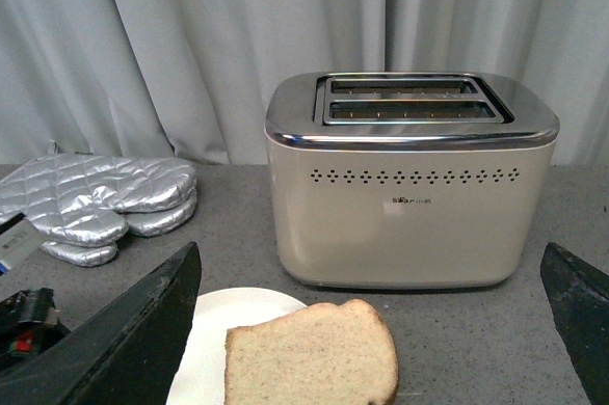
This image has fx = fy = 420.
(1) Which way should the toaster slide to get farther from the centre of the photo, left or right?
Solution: right
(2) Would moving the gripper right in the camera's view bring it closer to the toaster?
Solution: yes
